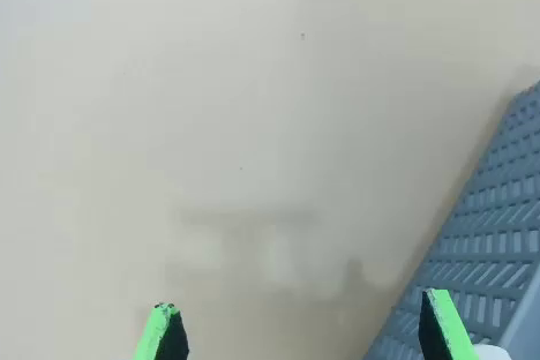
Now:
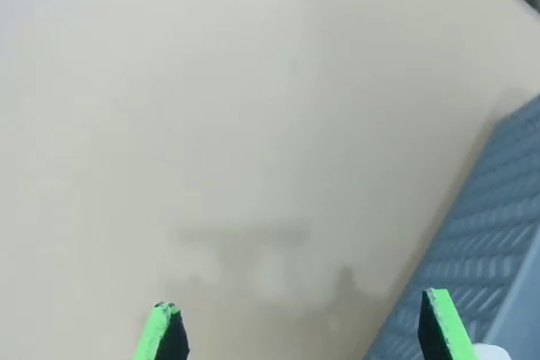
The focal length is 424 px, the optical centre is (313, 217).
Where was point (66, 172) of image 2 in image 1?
[62, 156]
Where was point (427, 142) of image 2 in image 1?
[439, 117]
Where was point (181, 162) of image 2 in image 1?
[181, 141]
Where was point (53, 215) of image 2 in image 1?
[50, 200]
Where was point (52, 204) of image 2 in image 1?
[49, 190]
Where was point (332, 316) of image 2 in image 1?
[341, 301]
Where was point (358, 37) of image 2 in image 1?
[365, 8]
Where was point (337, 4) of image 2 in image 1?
out of view
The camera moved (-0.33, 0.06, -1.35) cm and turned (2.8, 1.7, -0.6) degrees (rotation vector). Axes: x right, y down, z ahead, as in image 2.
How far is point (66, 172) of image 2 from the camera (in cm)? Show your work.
Same point in image 1: (62, 156)
Lens distortion: too large to triangulate
Depth ≈ 24.5 cm
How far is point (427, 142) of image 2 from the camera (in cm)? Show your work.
Same point in image 1: (439, 117)
Lens distortion: too large to triangulate
Depth ≈ 29.4 cm
